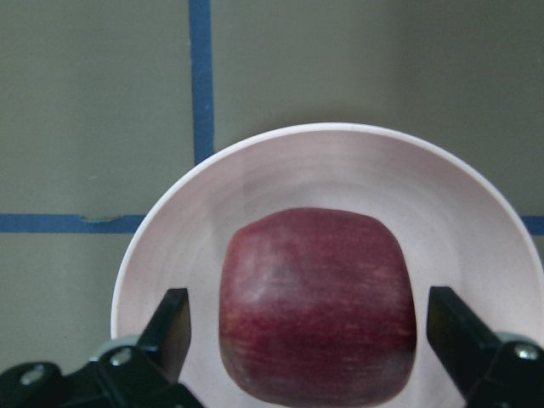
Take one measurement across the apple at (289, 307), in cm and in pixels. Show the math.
Actual span ~ 6.3 cm
Endpoints: (219, 307), (414, 307)
Span in pixels = 414 - 219 = 195 px
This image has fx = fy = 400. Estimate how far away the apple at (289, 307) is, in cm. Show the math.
Depth = focal length * actual span / span in pixels = 400 * 6.3 / 195 = 12.9 cm
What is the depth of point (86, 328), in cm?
21.4
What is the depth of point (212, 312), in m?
0.203
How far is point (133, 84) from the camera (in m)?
0.188
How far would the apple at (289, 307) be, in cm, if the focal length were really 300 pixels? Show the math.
Depth = focal length * actual span / span in pixels = 300 * 6.3 / 195 = 9.7 cm
